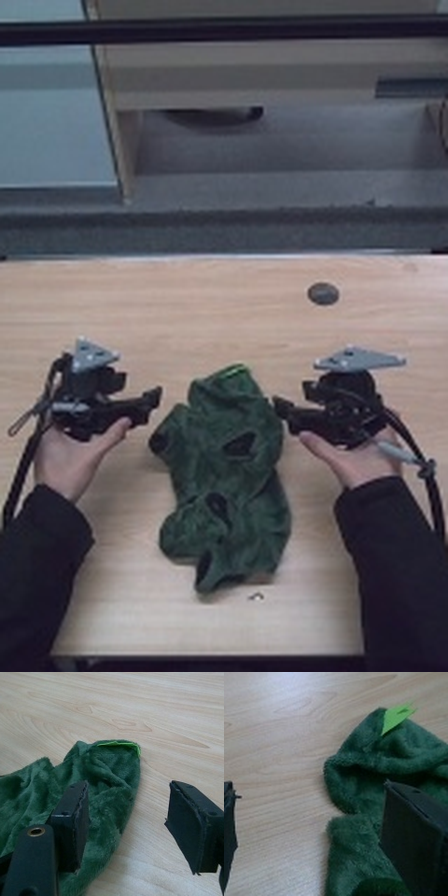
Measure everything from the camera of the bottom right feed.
Question: Find the difference in distance from the camera, the small bright green tag at (398, 717) versus the spot at (425, 878). In cm, please. No need to be exact.
Answer: 14 cm

Question: Give me the range from the camera to the spot at (265, 791). In cm, please. No need to be exact.
Answer: 19 cm

Question: In terms of distance from the camera, does the spot at (362, 785) exceed the spot at (252, 856)? Write 1 for yes and 0 for no.
Answer: 1

